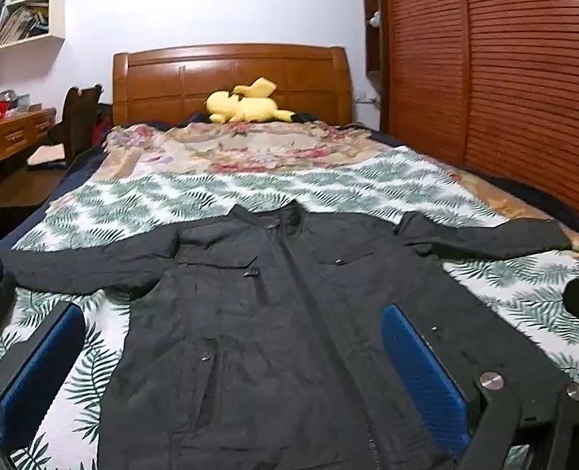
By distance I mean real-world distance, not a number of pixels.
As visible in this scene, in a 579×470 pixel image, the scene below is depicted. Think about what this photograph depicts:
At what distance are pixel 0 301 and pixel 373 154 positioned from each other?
1196 mm

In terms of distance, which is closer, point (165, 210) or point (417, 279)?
point (417, 279)

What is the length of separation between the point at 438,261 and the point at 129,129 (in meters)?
1.49

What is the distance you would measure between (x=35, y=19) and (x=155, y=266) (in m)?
1.82

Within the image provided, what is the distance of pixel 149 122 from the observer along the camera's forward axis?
166.8cm

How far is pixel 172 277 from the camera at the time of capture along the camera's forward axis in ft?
1.67

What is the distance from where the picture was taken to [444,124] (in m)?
1.33

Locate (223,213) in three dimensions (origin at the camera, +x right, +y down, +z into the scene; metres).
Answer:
(-0.151, -0.048, 0.799)

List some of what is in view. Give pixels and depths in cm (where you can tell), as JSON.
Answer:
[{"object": "floral quilt", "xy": [257, 148]}, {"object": "yellow plush toy", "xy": [246, 103], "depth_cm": 172.7}, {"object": "dark grey zipped jacket", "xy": [270, 338], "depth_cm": 41.2}, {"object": "leaf-print cover", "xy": [138, 199], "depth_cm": 83.6}]

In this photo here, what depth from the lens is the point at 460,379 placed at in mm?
76

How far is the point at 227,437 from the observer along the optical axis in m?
0.27

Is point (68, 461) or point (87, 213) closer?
point (68, 461)

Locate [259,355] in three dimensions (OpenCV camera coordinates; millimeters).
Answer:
(-30, 135, 381)

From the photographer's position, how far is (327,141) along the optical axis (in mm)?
1574

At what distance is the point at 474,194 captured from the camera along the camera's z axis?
0.87m

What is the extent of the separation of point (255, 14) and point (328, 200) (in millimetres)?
1485

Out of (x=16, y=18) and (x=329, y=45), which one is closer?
(x=16, y=18)

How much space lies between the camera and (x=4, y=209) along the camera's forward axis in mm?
993
